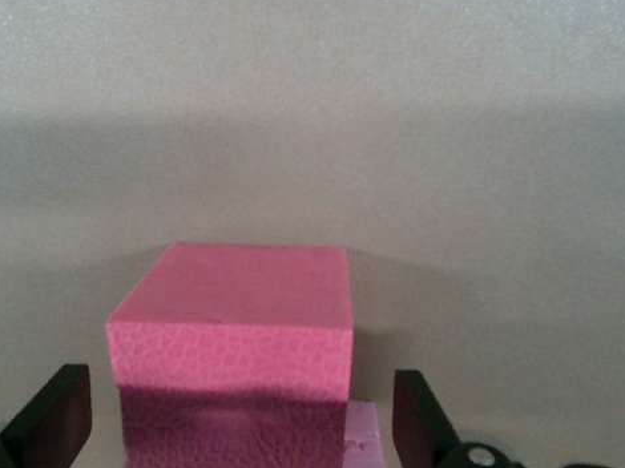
Measured from the fingertips, the pink block at pixel (232, 335) is 5.1 cm away.
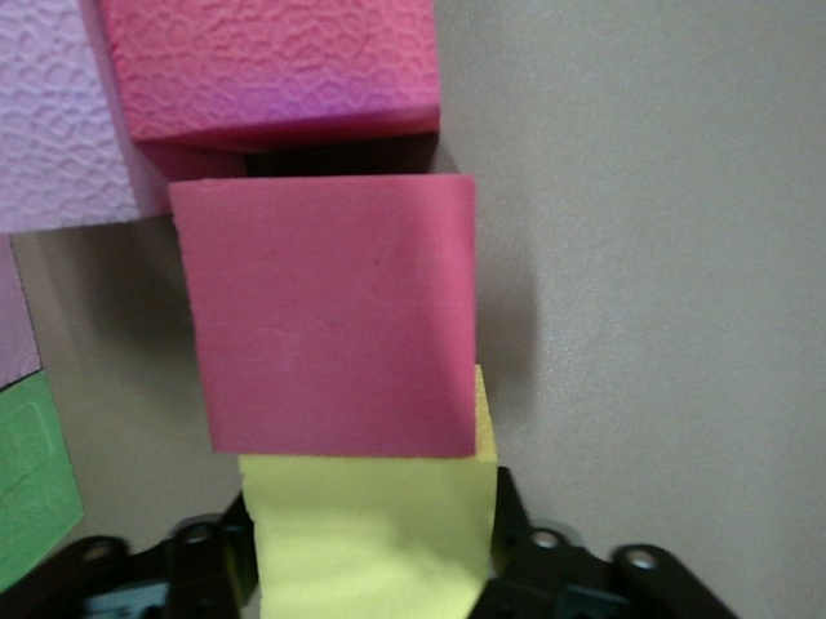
Measured from the fingertips, the green block at pixel (41, 506) is 12.0 cm away.
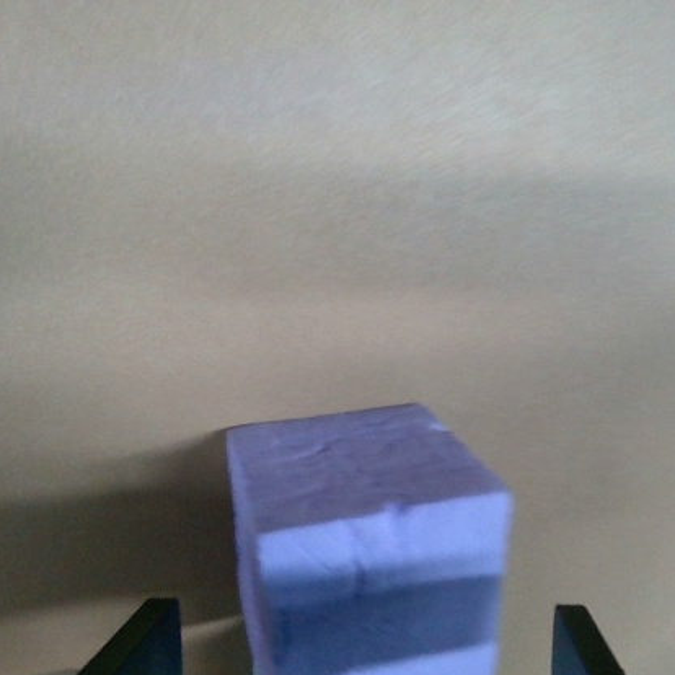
Measured from the fingertips, the purple block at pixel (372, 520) is 4.7 cm away.
